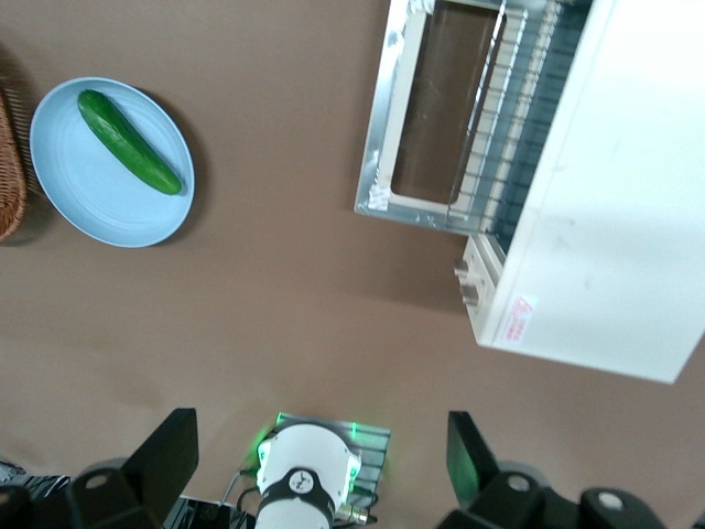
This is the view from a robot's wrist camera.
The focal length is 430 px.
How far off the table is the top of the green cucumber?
About 42 mm.
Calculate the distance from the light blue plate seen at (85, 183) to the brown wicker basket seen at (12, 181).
About 95 mm.
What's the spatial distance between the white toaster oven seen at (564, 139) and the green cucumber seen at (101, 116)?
About 529 mm.
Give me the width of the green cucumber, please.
About 42 mm.
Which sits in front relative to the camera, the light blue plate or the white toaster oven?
The white toaster oven.
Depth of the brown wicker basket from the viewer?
About 586 mm.
